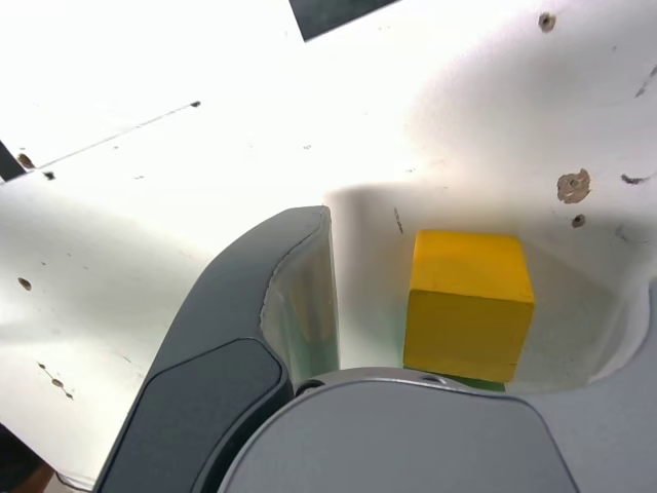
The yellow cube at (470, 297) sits 125 mm from the camera.
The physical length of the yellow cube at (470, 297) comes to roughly 54 mm.
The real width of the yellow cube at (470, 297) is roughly 37 mm.
